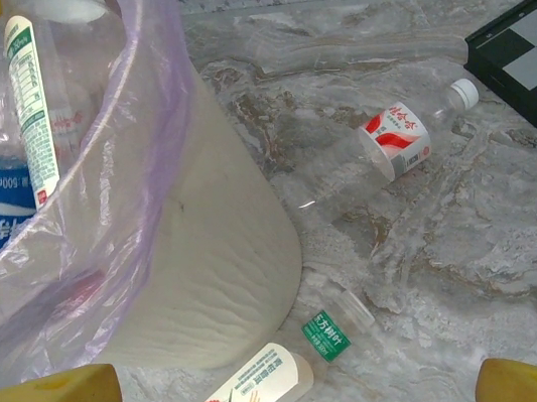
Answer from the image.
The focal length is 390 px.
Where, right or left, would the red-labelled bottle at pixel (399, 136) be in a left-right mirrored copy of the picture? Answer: left
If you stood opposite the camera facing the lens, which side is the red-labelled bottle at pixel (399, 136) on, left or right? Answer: left
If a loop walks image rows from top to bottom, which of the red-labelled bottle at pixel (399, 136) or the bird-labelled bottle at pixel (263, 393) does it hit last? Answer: the bird-labelled bottle
